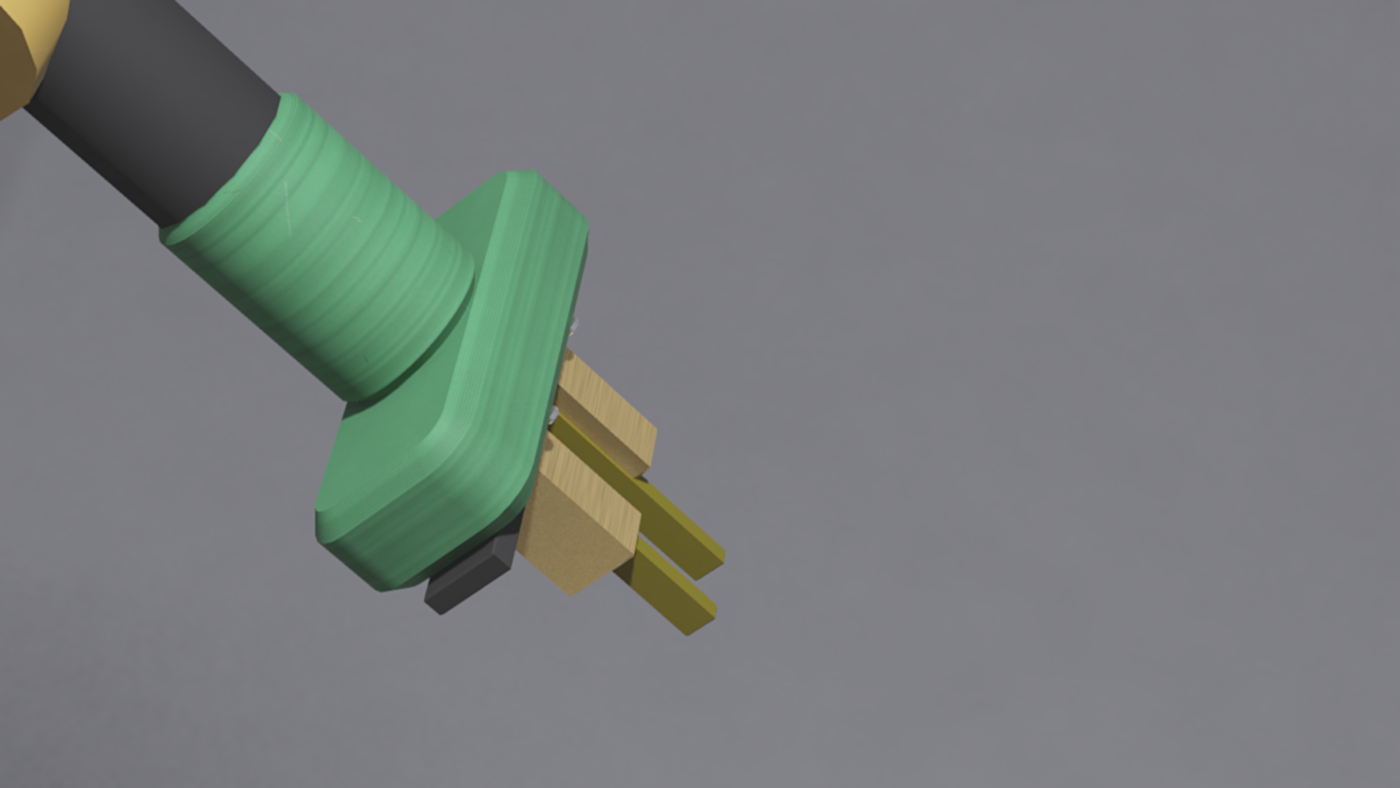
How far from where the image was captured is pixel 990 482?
2.285 m

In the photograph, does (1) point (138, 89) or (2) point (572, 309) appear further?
(2) point (572, 309)

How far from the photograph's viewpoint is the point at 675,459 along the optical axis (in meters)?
2.266

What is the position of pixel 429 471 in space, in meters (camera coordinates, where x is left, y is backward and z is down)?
(0.058, -0.687, 0.016)

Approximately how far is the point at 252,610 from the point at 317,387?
19.0cm

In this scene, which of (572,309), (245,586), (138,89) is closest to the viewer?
(138,89)

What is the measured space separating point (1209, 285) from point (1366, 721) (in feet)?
1.246

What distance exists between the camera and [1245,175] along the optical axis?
248.5 centimetres

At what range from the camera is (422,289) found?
2.340ft

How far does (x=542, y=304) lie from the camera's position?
73.5 cm

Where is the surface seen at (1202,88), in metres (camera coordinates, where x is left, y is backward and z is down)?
(-0.395, -2.535, -0.240)

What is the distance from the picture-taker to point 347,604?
2166 mm

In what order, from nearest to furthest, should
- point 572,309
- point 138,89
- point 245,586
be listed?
point 138,89 < point 572,309 < point 245,586

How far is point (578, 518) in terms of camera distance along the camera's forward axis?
2.408 ft

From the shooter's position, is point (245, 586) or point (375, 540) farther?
point (245, 586)

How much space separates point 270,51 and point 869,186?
466 mm

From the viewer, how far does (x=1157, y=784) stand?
2.153 metres

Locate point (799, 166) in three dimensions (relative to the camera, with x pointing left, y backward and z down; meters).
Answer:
(-0.075, -2.440, -0.172)

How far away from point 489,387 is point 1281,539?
1.652 m

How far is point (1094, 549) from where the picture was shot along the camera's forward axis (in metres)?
2.261

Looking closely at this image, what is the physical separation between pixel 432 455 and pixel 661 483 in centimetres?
156.7

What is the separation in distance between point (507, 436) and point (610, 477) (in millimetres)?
74
